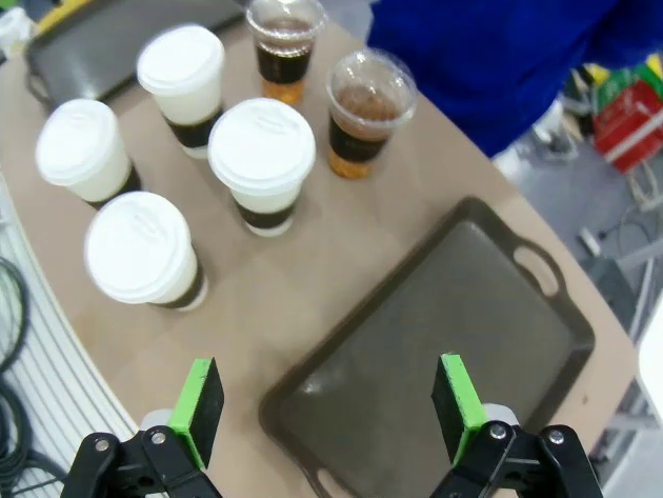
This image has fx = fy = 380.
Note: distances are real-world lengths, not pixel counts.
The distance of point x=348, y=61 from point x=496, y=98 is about 32 cm.
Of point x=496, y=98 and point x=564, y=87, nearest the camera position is point x=496, y=98.
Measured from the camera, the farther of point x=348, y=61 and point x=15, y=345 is point x=15, y=345.
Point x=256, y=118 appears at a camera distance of 31 cm.
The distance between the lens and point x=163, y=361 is 40 cm.
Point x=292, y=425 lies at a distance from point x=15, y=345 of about 52 cm.
